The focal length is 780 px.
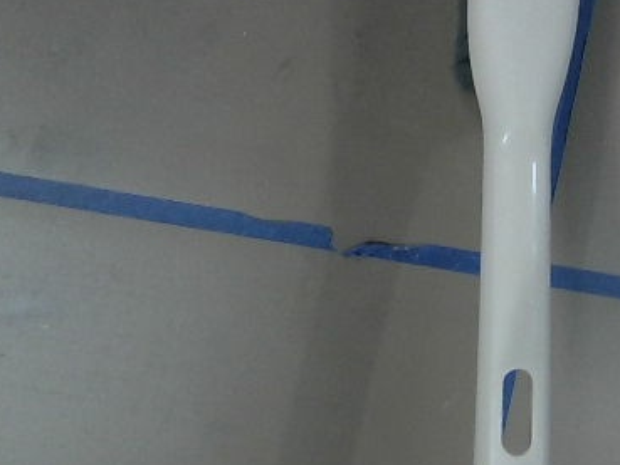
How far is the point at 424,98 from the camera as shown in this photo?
0.315 metres

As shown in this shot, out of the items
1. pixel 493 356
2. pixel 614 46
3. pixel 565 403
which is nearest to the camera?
pixel 493 356

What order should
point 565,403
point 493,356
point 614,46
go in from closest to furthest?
point 493,356 < point 614,46 < point 565,403

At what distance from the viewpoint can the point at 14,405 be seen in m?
0.344

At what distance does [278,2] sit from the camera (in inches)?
12.34

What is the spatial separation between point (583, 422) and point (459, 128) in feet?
0.462

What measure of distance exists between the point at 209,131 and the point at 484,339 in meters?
0.143

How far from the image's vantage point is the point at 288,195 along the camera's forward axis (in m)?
0.324

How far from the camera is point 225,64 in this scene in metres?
0.318

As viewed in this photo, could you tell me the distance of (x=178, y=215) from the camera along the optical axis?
32.8 centimetres

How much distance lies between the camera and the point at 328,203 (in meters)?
0.324

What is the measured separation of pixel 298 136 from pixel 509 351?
5.06 inches

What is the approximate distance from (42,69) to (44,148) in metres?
0.031

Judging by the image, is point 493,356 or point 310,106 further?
point 310,106

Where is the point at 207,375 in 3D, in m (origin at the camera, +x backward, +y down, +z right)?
(-0.337, 0.061, -0.044)

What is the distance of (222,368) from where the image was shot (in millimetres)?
337

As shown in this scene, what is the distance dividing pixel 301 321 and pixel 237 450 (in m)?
0.065

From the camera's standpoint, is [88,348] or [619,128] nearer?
[619,128]

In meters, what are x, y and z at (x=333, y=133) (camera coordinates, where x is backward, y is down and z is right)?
(-0.319, -0.040, 0.010)

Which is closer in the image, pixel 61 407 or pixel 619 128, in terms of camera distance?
pixel 619 128

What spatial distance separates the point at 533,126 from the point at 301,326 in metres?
0.133

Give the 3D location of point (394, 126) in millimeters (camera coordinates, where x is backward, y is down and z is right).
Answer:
(-318, -43, 34)

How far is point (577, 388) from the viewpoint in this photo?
329 millimetres
